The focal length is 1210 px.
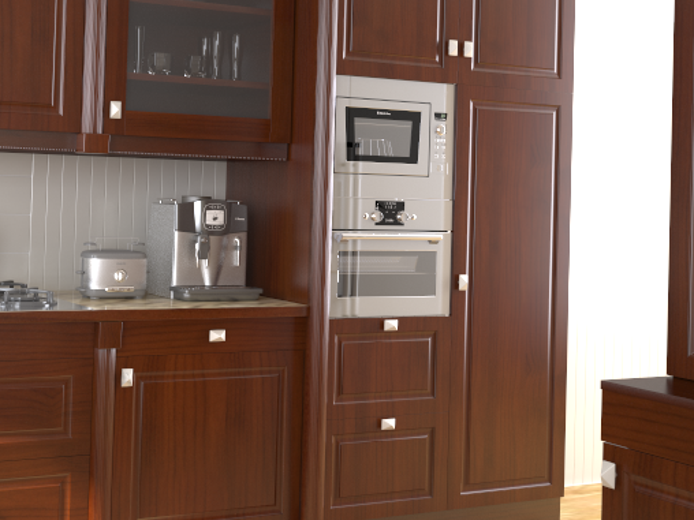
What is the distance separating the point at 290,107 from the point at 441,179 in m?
0.57

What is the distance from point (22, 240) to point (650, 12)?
2.92 meters

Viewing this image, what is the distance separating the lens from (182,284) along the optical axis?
3.75m

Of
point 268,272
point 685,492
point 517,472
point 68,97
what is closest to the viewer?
point 685,492

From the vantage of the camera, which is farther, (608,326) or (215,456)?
(608,326)

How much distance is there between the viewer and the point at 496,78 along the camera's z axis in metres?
4.09

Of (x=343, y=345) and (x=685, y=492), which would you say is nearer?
(x=685, y=492)

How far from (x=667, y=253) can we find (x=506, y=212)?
1.49 metres

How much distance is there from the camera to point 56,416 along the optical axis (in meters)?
3.33

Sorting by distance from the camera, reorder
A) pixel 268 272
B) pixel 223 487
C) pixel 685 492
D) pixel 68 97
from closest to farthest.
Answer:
pixel 685 492 < pixel 68 97 < pixel 223 487 < pixel 268 272

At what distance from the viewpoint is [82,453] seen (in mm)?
3382

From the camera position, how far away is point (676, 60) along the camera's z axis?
2.57 metres

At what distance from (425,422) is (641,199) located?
179cm

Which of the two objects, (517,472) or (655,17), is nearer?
(517,472)

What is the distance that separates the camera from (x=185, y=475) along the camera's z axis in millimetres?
3559

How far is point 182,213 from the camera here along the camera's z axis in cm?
374

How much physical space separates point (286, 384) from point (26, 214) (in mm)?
1000

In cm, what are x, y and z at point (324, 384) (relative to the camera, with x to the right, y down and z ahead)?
(-7, 37, 371)

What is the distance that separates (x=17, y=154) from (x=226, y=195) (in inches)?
30.1

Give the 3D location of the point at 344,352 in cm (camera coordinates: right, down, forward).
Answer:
(-1, 29, 383)

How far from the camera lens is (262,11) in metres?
3.73

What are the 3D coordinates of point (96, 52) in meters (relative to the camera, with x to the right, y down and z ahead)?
(-0.72, -0.60, 3.41)

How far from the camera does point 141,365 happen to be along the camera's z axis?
3.46 metres
